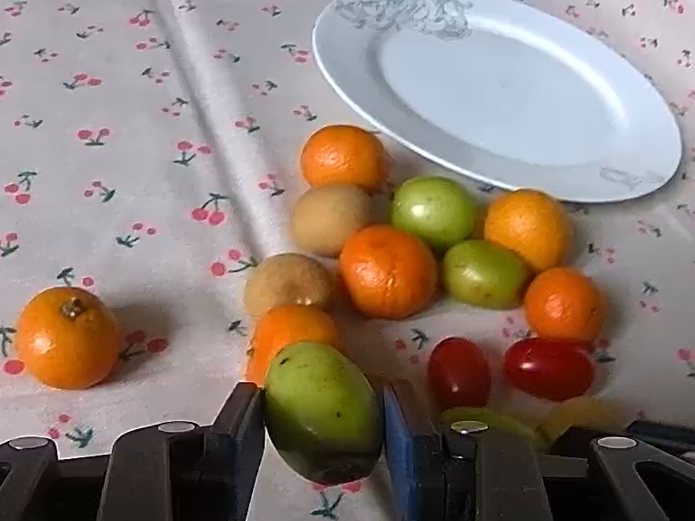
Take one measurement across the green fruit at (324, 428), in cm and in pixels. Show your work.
Physical size ~ 3.2 cm
Edge pixels: (312, 340), (333, 485)
Size in pixels = sqrt((333 - 312)**2 + (485 - 340)**2) = 147 px
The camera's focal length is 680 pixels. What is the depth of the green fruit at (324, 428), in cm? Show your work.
Distance from the camera = focal length * physical size / size in pixels = 680 * 3.2 / 147 = 14.8 cm
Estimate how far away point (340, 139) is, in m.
0.25
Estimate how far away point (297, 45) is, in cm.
35.2
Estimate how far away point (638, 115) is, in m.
0.34
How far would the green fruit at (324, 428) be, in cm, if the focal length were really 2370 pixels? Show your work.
Distance from the camera = focal length * physical size / size in pixels = 2370 * 3.2 / 147 = 51.6 cm
